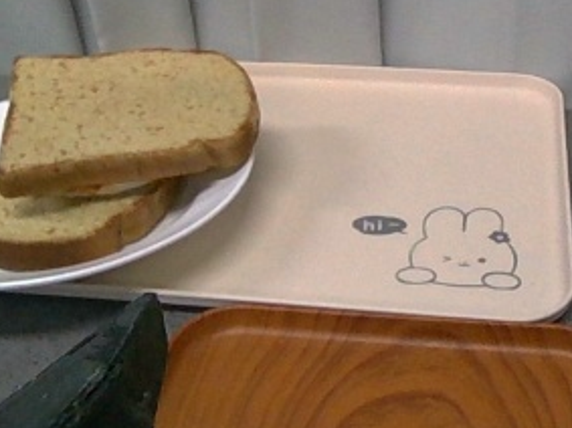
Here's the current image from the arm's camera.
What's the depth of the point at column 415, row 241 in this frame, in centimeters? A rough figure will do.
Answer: Depth: 48 centimeters.
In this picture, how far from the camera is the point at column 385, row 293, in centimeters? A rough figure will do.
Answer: Close to 45 centimeters.
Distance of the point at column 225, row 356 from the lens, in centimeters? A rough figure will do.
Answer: It's about 42 centimeters away.
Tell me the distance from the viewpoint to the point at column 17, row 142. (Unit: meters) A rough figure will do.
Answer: The camera is 0.46 meters from the point at column 17, row 142.
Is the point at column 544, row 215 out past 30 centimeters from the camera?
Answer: yes
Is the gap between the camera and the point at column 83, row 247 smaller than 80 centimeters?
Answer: yes
